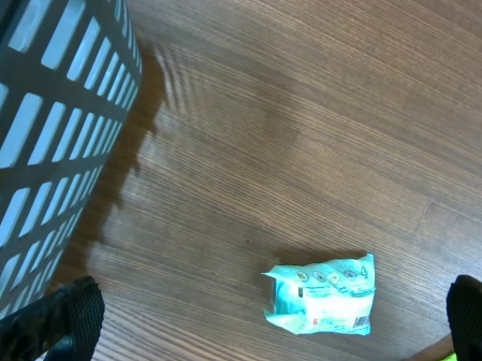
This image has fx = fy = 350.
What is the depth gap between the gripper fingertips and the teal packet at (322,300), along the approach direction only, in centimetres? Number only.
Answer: 15.8
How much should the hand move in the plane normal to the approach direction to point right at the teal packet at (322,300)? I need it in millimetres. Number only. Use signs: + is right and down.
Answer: 41, 168
